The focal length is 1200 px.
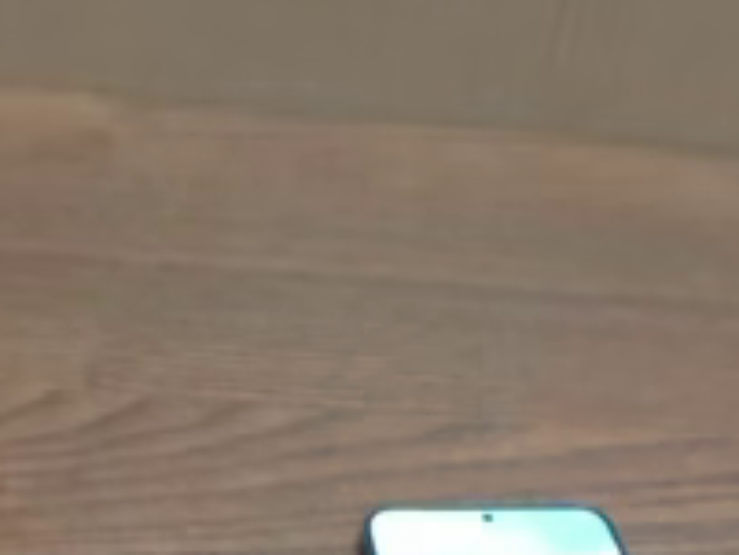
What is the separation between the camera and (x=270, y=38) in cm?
58.5

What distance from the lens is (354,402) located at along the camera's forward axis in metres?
0.412

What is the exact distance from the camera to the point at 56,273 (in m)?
0.457

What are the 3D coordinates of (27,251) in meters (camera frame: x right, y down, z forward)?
(-0.136, -0.010, 0.468)

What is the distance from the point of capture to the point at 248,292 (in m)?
0.464

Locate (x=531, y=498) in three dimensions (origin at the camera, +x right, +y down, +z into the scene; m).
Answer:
(0.051, 0.070, 0.381)

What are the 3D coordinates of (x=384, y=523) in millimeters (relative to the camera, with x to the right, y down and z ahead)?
(4, 73, 354)

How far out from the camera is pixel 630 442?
1.350 ft

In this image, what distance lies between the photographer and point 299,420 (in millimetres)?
400

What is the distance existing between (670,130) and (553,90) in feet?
0.224

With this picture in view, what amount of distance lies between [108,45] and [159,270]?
0.161m

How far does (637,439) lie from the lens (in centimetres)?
41.4

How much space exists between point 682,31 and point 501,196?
0.436 ft

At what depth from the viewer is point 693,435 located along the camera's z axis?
0.421 m

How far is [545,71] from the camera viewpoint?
1.988 ft
